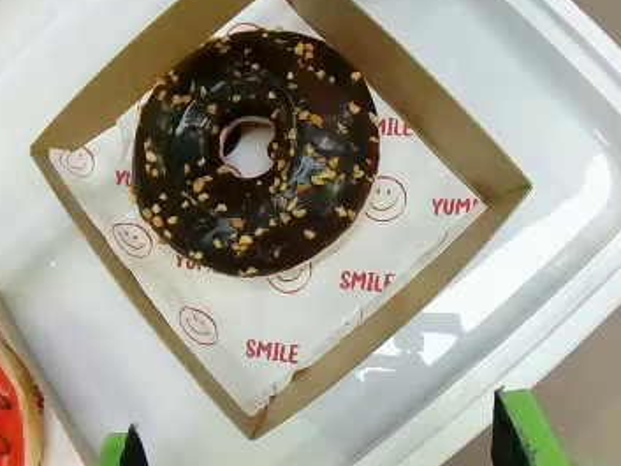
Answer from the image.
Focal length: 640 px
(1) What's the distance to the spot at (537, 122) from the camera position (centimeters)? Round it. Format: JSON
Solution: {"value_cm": 23}
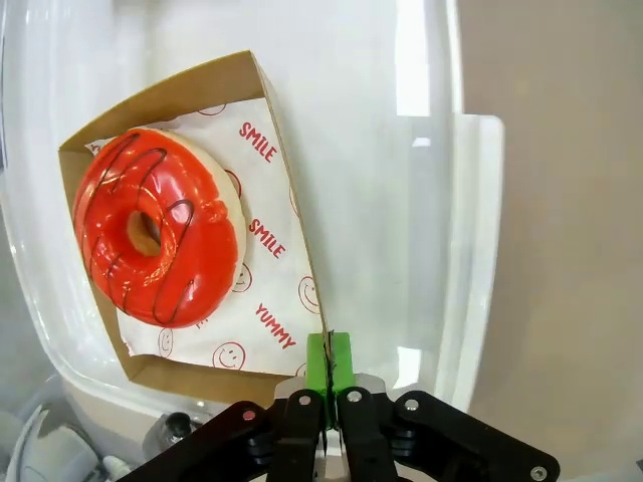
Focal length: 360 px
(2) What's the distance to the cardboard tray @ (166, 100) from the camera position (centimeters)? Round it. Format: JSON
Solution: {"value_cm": 15}
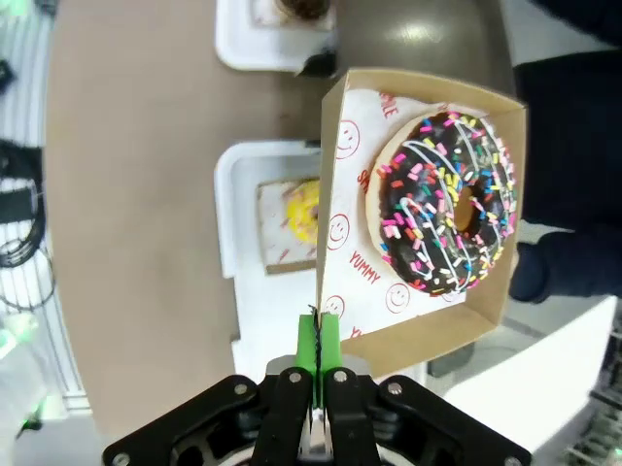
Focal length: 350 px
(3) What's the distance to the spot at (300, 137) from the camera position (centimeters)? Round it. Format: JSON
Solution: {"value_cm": 51}
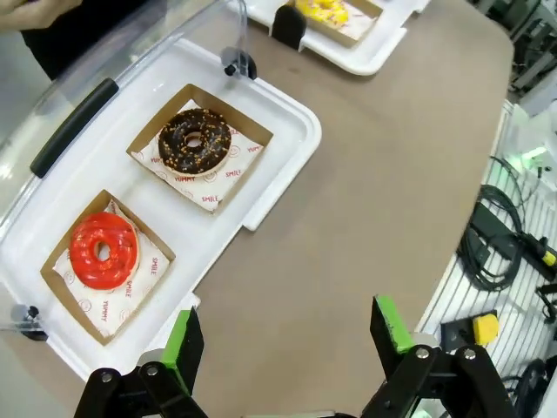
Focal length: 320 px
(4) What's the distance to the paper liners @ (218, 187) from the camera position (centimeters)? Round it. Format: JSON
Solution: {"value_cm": 39}
